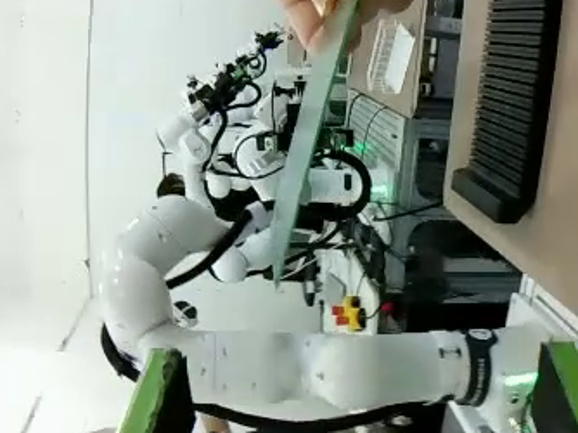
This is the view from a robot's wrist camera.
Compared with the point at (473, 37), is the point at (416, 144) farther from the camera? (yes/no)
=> Yes
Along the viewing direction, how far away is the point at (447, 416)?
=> It's 1.23 meters away.
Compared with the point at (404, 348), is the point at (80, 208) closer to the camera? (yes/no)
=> No
